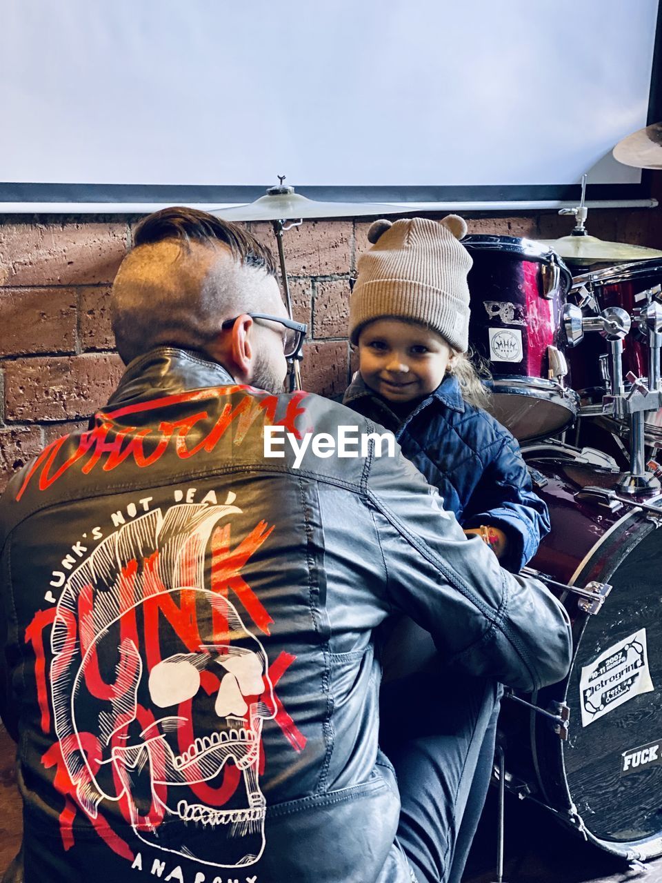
The depth at the drum lug near 585,593 is 2.09 m.
Of the red drum shell near 520,330 and the eyeglasses near 289,334, the one sitting further away is the red drum shell.
The estimated depth of the spot at pixel 279,140 from the camera is 2.65 m.
The distance between the lens and the young girl near 438,381 is 2.13 m.
